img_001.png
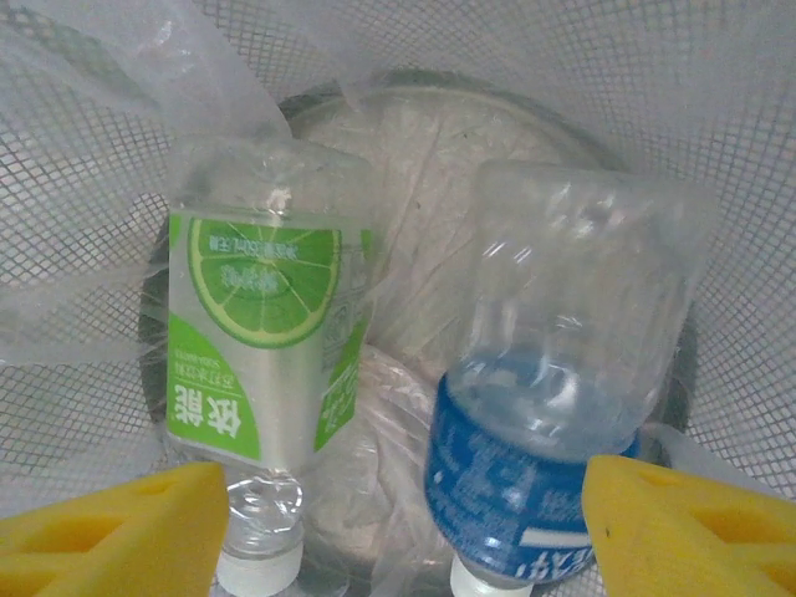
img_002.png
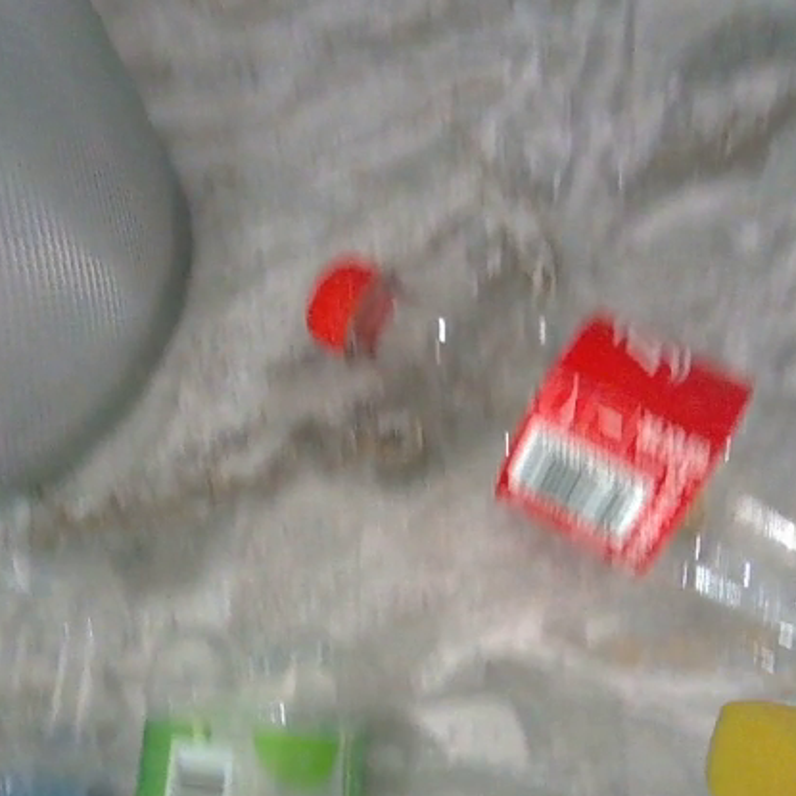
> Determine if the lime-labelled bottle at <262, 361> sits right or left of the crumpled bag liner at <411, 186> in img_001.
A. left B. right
A.
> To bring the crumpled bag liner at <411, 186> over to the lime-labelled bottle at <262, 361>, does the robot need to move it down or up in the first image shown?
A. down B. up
A.
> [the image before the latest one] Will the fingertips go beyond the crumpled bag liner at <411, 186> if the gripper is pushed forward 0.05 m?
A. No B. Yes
A.
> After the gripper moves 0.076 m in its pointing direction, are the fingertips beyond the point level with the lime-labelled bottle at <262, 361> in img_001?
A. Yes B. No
A.
